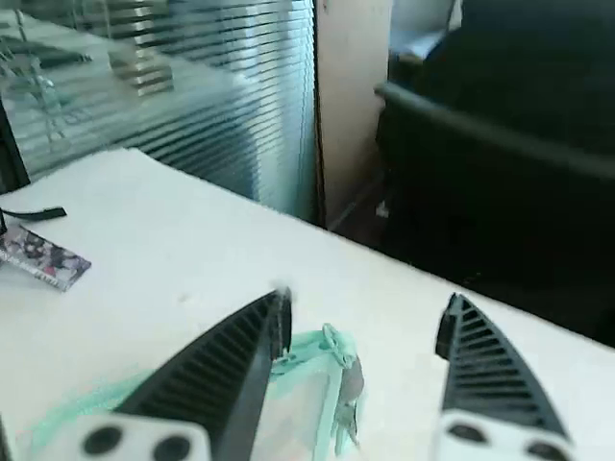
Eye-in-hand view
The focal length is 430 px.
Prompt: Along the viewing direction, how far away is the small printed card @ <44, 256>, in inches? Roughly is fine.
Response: About 19in

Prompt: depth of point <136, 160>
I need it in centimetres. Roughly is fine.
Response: About 73cm

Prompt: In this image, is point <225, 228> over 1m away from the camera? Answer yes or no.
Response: No

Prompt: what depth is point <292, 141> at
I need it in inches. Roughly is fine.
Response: About 49in

